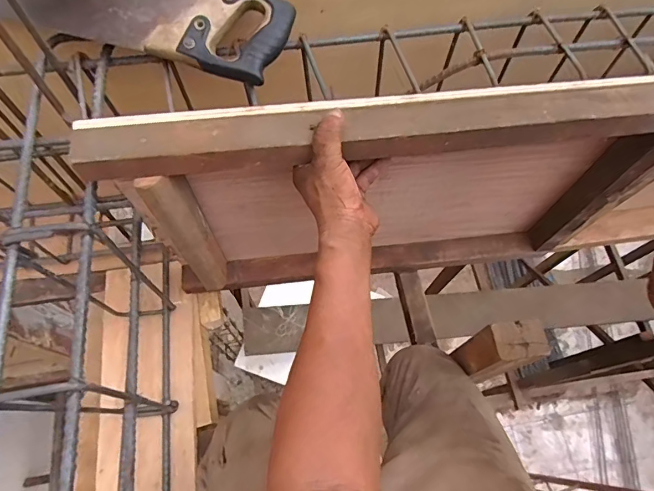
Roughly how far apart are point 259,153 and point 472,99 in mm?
229

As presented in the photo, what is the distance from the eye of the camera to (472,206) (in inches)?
27.11

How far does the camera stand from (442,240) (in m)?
0.787

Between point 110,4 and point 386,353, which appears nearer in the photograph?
point 110,4

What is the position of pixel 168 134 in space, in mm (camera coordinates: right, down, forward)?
(-156, -109, 429)

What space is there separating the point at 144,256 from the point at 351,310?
1.776 feet

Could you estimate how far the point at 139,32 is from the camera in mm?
523

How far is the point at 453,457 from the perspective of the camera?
0.503 metres

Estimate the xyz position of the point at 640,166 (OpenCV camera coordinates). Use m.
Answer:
(0.399, -0.100, 0.548)

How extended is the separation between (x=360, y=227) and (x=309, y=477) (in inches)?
8.72

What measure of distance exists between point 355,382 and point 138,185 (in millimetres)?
289

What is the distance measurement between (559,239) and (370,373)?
526mm

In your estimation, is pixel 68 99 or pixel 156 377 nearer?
pixel 68 99

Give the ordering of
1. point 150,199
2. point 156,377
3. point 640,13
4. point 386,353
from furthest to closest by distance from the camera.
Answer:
point 386,353, point 156,377, point 640,13, point 150,199

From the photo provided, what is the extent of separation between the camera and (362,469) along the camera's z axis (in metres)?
0.316

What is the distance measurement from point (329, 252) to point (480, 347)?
28.8 cm

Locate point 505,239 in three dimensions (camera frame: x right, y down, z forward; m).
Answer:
(0.319, -0.010, 0.775)

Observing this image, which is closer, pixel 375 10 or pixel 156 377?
pixel 375 10

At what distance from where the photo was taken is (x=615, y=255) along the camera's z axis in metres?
2.189

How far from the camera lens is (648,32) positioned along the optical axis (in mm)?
645

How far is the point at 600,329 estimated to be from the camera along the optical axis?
201.6 centimetres

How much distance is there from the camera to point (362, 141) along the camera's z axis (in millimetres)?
438

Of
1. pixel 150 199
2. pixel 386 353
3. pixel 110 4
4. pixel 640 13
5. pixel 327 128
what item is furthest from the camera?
pixel 386 353
